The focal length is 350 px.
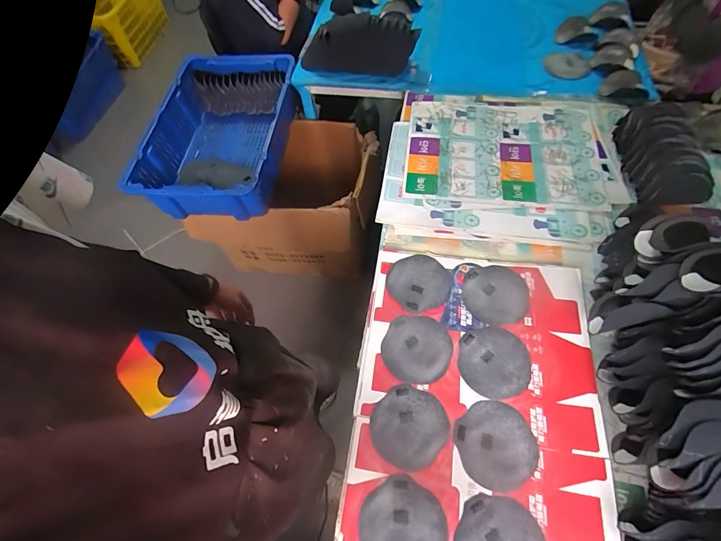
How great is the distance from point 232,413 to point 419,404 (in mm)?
458

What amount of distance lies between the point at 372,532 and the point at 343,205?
3.036ft

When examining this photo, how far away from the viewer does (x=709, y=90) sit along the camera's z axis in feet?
4.862

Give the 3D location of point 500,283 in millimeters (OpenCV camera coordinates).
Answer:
(332, 32, 823)

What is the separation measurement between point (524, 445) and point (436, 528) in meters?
0.222

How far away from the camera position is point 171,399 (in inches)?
10.38

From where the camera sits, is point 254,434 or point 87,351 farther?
point 254,434

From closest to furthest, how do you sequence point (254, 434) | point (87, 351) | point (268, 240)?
point (87, 351), point (254, 434), point (268, 240)

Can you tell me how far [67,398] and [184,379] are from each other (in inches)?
3.01

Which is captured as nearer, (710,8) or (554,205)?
(554,205)

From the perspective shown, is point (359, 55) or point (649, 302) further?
point (359, 55)

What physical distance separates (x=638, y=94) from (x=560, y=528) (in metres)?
1.265

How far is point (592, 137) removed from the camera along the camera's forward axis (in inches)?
41.77

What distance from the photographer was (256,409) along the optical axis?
426 mm

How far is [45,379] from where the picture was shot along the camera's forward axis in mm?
211

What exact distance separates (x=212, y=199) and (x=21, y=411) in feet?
3.139

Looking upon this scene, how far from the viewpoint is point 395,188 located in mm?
986

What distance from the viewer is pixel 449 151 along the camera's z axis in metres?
1.041

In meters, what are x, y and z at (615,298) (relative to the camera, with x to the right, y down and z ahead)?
(0.507, 0.056, 0.689)

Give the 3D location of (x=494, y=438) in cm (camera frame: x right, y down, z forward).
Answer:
(25.9, 32.4, 66.7)

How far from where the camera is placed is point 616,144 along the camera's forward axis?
1024 mm

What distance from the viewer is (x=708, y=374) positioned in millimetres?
549

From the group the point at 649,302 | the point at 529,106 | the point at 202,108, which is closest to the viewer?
the point at 649,302
